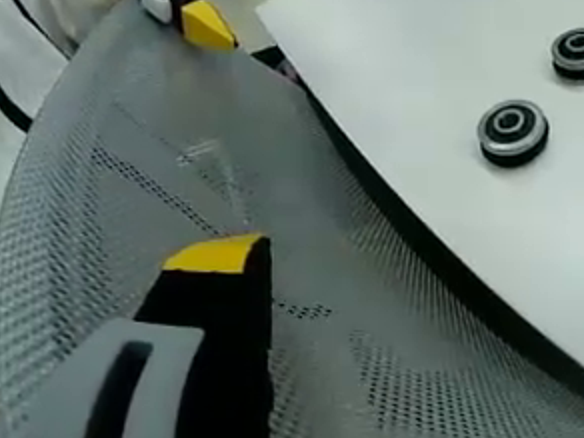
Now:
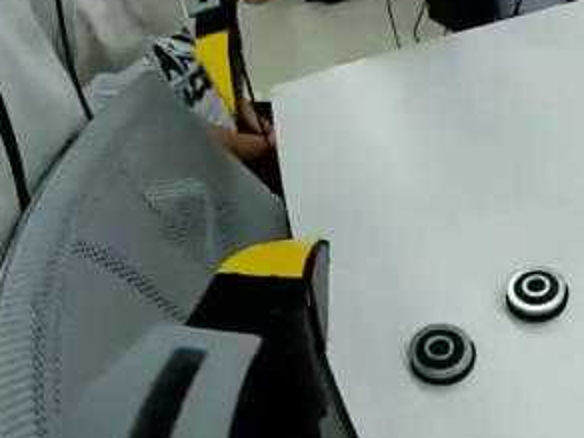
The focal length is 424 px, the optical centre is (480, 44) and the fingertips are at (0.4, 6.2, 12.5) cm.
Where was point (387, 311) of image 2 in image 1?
[438, 120]
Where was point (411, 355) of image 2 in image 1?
[481, 136]
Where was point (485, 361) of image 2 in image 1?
[553, 127]
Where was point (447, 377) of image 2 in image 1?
[522, 151]
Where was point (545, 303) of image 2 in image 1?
out of view
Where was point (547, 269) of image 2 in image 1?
out of view
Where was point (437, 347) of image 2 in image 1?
[506, 121]
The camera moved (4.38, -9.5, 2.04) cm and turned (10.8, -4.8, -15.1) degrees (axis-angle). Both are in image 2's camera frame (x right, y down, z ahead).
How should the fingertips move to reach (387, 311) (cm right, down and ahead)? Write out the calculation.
In image 1: (438, 120)
Lens distortion: too large to triangulate
Depth by eye ≈ 26.5 cm
Right of the camera ≈ -7.0 cm
Down from the camera ≈ 19.8 cm
Offset = (right, down, depth) - fingertips = (-7.0, 19.8, 26.5) - (0.4, 6.2, 12.5) = (-7.4, 13.6, 14.0) cm
Between the fingers? no
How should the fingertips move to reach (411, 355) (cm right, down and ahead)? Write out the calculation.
In image 1: (481, 136)
Lens distortion: too large to triangulate
Depth by eye ≈ 21.6 cm
Right of the camera ≈ -4.5 cm
Down from the camera ≈ 19.9 cm
Offset = (right, down, depth) - fingertips = (-4.5, 19.9, 21.6) - (0.4, 6.2, 12.5) = (-4.9, 13.7, 9.1) cm
Between the fingers? no
